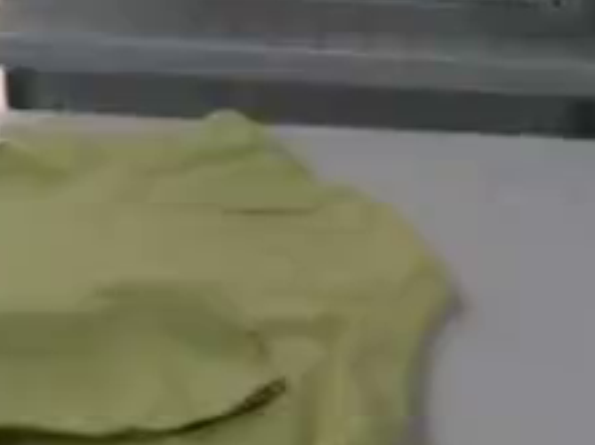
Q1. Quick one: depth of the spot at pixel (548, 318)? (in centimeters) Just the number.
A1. 33.7

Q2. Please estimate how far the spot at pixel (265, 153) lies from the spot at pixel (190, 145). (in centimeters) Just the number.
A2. 4.3

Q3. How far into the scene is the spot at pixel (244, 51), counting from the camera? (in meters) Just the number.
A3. 1.084

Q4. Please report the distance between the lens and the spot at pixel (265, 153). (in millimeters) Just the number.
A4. 507

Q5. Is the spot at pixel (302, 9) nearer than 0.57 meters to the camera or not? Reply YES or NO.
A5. NO.

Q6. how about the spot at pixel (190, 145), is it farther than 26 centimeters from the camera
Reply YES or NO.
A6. YES.

